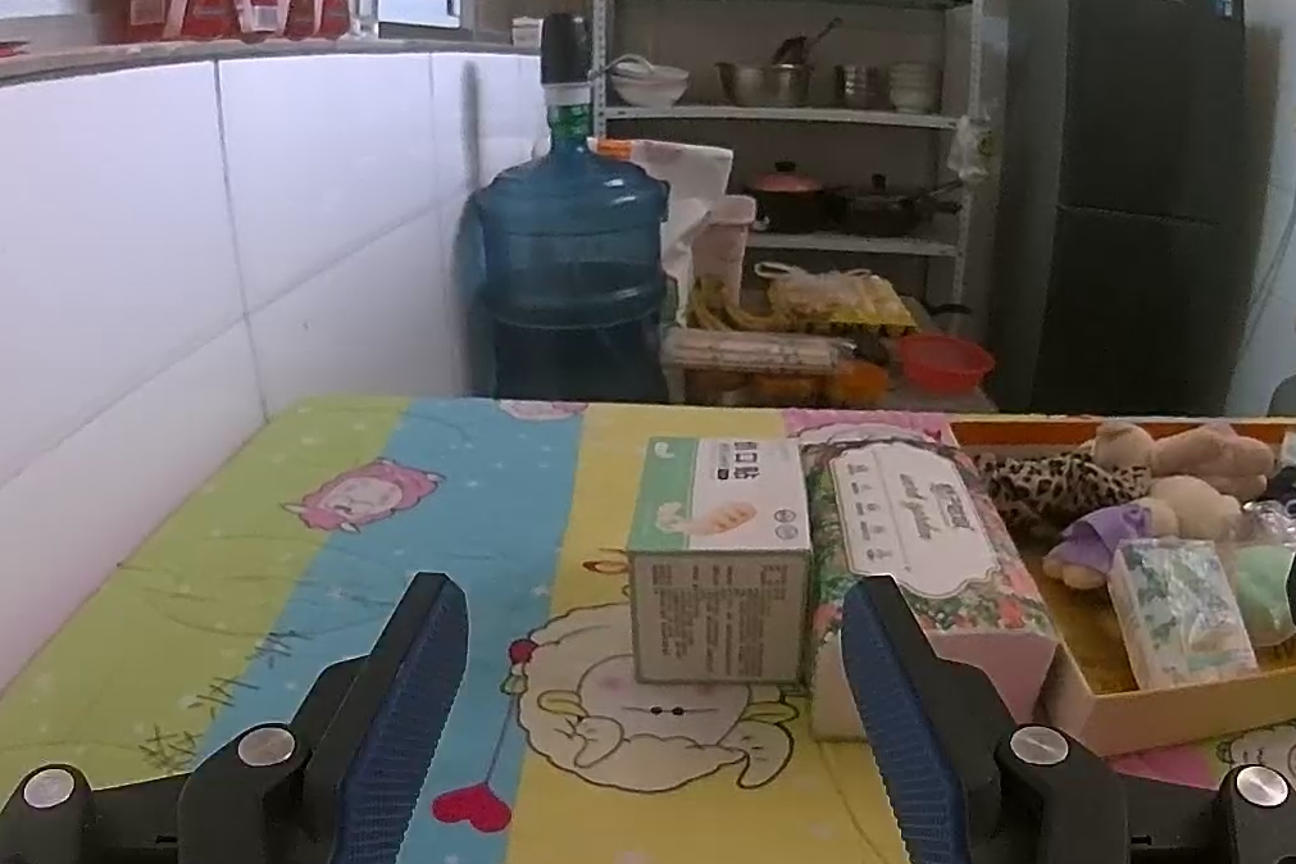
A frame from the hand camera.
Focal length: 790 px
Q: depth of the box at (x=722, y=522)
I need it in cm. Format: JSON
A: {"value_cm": 28.0}
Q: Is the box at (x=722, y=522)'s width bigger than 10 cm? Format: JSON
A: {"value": false}
